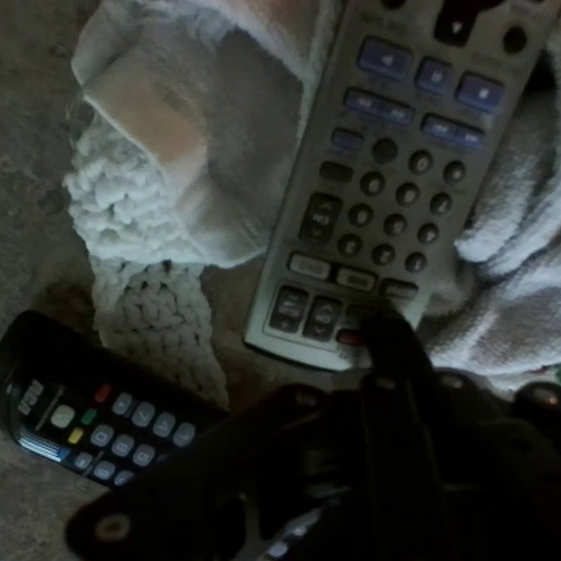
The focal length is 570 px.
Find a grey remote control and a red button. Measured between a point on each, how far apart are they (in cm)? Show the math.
Grey remote control: pixel (433, 59), depth: about 13.6 cm
Red button: pixel (350, 337), depth: about 16.3 cm
Gap in the image plane: about 7.1 cm
Depth gap = 16.3 - 13.6 = 2.7 cm
Distance = sqrt(gap in the image plane^2 + depth gap^2) = sqrt(7.1^2 + 2.7^2) = 7.6 cm
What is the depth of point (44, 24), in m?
0.182
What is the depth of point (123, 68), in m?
0.148
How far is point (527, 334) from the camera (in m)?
0.180
